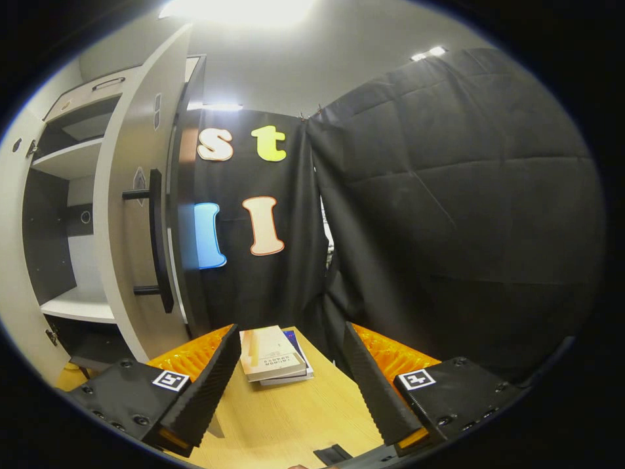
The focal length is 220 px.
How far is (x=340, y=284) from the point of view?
102.1 cm

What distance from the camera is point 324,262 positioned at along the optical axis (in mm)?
1104

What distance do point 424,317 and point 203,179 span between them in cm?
109.1

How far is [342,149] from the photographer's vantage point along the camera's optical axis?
91.7cm

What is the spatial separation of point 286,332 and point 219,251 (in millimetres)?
465

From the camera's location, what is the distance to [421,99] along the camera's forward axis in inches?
20.96

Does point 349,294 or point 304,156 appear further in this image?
point 304,156

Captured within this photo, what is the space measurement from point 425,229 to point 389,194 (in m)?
0.20

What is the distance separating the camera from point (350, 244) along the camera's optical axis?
36.20 inches

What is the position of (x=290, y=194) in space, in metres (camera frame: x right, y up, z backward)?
(-0.113, 0.243, -1.100)

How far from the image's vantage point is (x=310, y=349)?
0.73 meters

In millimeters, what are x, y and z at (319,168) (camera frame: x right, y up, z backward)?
(41, 412, -1101)

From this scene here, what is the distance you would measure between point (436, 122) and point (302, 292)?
3.428 feet

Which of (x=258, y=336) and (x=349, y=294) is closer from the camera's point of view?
(x=258, y=336)

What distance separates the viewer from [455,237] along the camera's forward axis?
0.53 metres

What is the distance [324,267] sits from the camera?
1.10 m

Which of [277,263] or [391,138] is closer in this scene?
[391,138]
